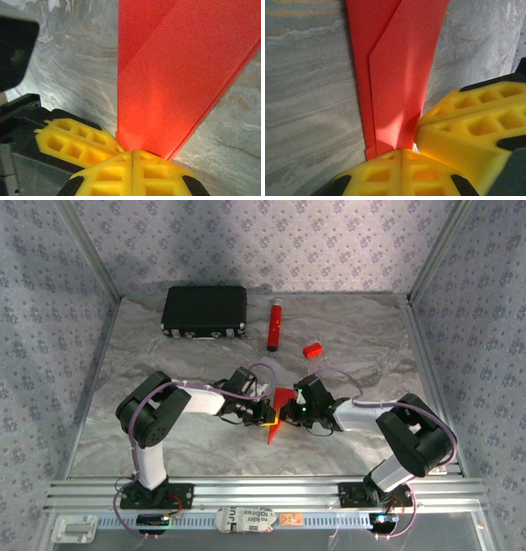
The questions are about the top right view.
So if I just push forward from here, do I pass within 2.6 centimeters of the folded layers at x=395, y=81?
no
